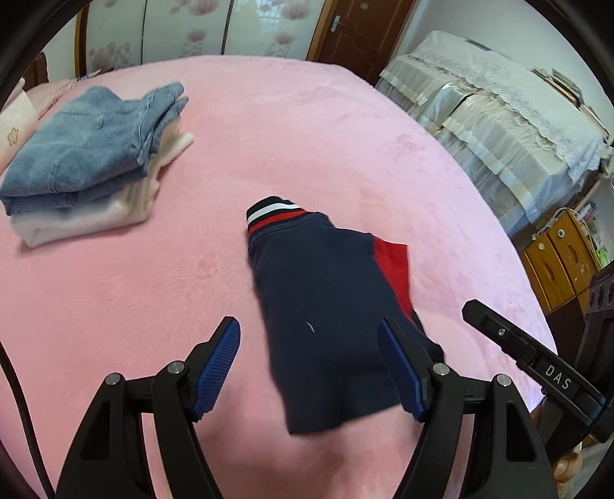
depth to the pink plush bedspread @ <307, 134>:
0.432m
estimated depth of the point at <483, 341>:
0.264m
camera distance the point at <262, 86> minus the point at <200, 194>:
0.300m
farther target (the point at <384, 168>, the point at <257, 441>):
the point at <384, 168>
farther of the point at <332, 183> and the point at <210, 428>:
the point at <332, 183>
measured distance the point at <384, 168> to the pink plush bedspread @ <307, 134>:
0.170m
